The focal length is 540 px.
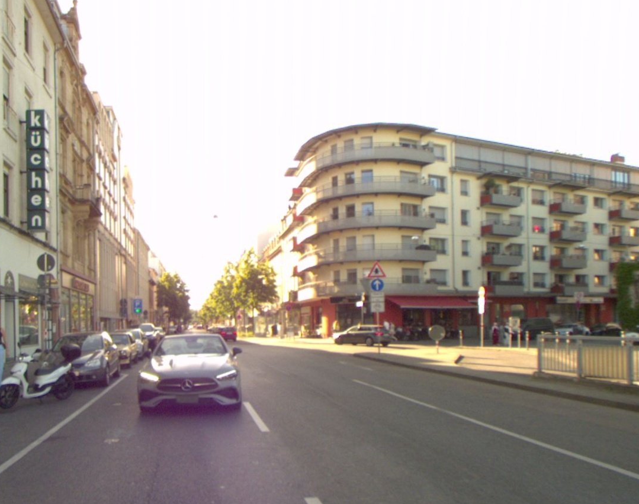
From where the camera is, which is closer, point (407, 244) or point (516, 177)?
point (407, 244)

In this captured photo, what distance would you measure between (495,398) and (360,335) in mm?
24741

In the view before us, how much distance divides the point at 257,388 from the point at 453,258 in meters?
41.8

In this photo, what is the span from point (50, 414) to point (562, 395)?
10679 millimetres

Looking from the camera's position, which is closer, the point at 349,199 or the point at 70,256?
the point at 70,256

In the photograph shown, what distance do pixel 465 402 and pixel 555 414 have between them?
5.83 feet

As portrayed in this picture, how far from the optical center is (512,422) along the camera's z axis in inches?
380

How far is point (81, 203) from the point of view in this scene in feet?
94.7

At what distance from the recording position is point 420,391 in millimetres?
13443

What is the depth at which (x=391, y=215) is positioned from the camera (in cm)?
4787

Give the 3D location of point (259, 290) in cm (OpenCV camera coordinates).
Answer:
(-740, 452, 6379)

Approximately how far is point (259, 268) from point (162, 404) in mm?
57737

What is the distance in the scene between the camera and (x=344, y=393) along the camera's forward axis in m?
12.7

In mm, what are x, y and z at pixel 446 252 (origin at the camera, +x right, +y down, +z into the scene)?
(10688, 385, 53215)

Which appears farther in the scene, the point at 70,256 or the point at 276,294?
the point at 276,294

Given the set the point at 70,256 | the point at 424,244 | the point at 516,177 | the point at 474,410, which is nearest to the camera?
the point at 474,410

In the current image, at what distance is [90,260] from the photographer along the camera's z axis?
34.2 metres

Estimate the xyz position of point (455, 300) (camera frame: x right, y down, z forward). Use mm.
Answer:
(11273, 4510, 51225)

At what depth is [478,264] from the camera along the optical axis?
2177 inches

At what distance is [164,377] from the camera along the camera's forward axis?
880cm

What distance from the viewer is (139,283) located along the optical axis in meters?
63.2

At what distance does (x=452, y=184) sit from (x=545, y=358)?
134ft

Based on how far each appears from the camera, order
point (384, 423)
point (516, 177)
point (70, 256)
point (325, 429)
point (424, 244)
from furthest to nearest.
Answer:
point (516, 177), point (424, 244), point (70, 256), point (384, 423), point (325, 429)
